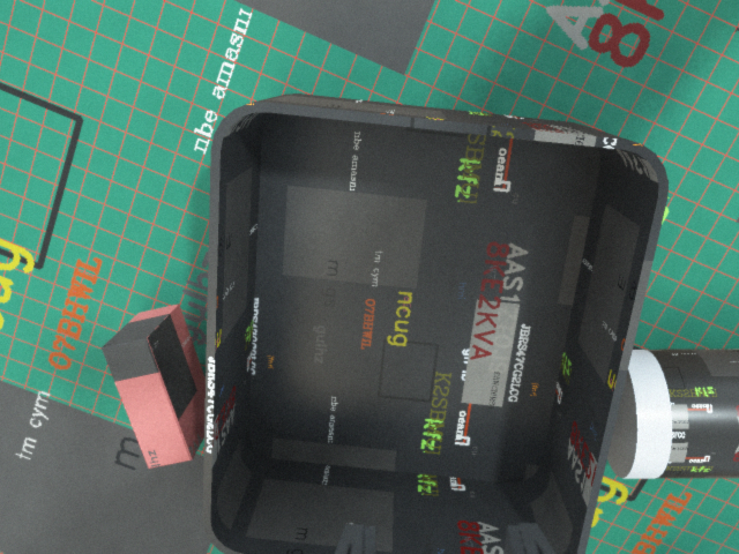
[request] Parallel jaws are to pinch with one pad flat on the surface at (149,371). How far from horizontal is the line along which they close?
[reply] 89 deg
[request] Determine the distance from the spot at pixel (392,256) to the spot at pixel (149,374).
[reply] 12.7 centimeters
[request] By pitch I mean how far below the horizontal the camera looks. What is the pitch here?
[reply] 72 deg
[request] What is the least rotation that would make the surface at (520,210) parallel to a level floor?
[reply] 0 deg
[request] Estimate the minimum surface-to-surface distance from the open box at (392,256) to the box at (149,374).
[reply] 1.4 centimeters
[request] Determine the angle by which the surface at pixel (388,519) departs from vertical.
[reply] 0 deg
